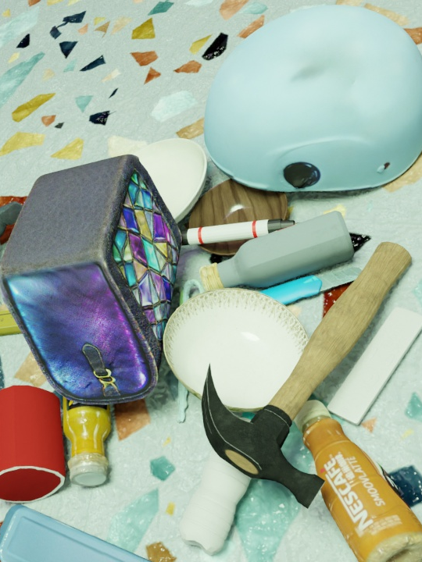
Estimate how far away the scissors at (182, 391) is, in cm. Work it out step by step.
Edge pixels: (196, 278), (177, 420)
Real span across the view ≈ 16.0 cm
Apparent span = √((196 - 177)² + (420 - 278)²) = 143 px
Focal length ≈ 720 px
Depth = focal length × real span / apparent span = 720 × 16.0 / 143 = 80.6 cm
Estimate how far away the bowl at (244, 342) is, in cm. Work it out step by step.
Edge pixels: (163, 340), (308, 340)
Real span across the view ≈ 14.7 cm
Apparent span = 308 - 163 = 145 px
Depth = focal length × real span / apparent span = 720 × 14.7 / 145 = 73.0 cm
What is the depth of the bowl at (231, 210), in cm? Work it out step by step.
Edge pixels: (203, 248), (284, 193)
Real span across the view ≈ 11.8 cm
Apparent span = √((284 - 203)² + (248 - 193)²) = 98 px
Depth = focal length × real span / apparent span = 720 × 11.8 / 98 = 86.7 cm
